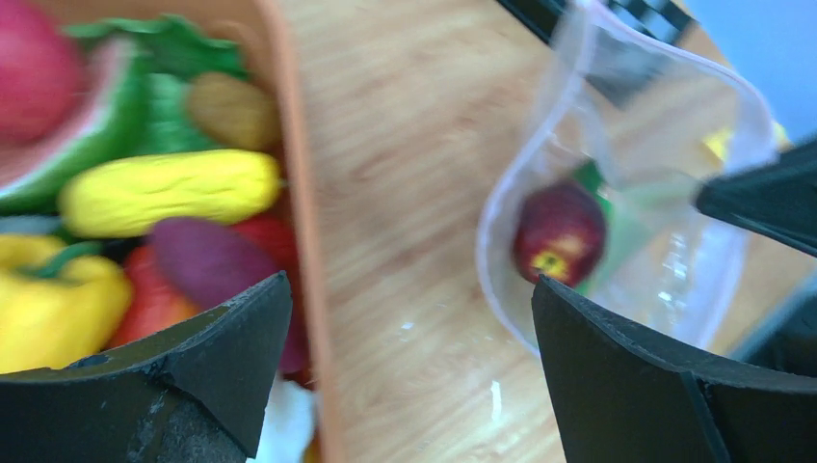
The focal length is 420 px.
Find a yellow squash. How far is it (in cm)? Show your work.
Pixel: (217, 185)
Endpoints: (59, 206), (279, 178)
Apparent span = sqrt((279 - 59)^2 + (206 - 178)^2) = 222 px
Actual span ≈ 12.4 cm
Distance from the camera = focal length * actual span / apparent span = 420 * 12.4 / 222 = 23.5 cm
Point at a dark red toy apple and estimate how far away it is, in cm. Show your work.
Pixel: (563, 227)
Endpoints: (518, 227), (605, 238)
Apparent span = sqrt((605 - 518)^2 + (238 - 227)^2) = 88 px
Actual span ≈ 6.0 cm
Distance from the camera = focal length * actual span / apparent span = 420 * 6.0 / 88 = 28.6 cm
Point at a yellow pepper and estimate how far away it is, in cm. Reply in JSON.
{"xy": [64, 286], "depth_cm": 19.2}
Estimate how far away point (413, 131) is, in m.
0.437
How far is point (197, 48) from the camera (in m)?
0.275
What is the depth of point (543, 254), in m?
0.288
